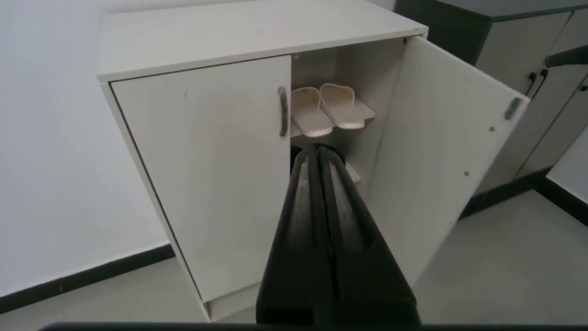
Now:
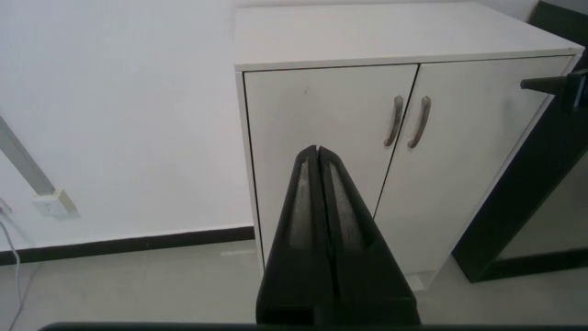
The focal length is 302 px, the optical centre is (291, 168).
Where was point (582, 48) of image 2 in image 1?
[426, 27]
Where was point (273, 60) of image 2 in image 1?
[140, 66]
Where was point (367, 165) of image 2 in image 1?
[268, 157]
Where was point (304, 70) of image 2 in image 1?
[176, 73]
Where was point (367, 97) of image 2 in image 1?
[250, 91]
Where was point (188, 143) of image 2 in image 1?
[88, 168]
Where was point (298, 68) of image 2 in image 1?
[169, 72]
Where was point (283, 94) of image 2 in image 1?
[161, 100]
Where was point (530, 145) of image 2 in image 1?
hidden
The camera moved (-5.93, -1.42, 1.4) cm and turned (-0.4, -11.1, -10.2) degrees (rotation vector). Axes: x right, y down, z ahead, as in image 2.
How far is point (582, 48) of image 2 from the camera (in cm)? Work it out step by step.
In image 1: (426, 27)
Lens distortion: small
Without the rotation = (426, 27) rotated by (0.4, 11.1, 10.2) degrees = (532, 42)
Disparity in x = 532 - 582 = -50 px
Pixels from centre = 532 - 291 = 241 px
Depth = (focal length · move right - pixels from centre · move ahead) / disparity = (302 · (-5.93) - 241 · 1.4) / (-50) = (-1790.86 - 337.4) / (-50) = -2128.26 / (-50) = 42.6 cm
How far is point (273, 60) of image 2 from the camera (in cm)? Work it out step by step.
In image 1: (140, 66)
Lens distortion: small
Without the rotation = (140, 66) rotated by (0.4, 11.1, 10.2) degrees = (226, 52)
Disparity in x = 226 - 273 = -47 px
Pixels from centre = 226 - 291 = -65 px
Depth = (focal length · move right - pixels from centre · move ahead) / disparity = (302 · (-5.93) - (-65) · 1.4) / (-47) = (-1790.86 - (-91)) / (-47) = -1699.86 / (-47) = 36.2 cm
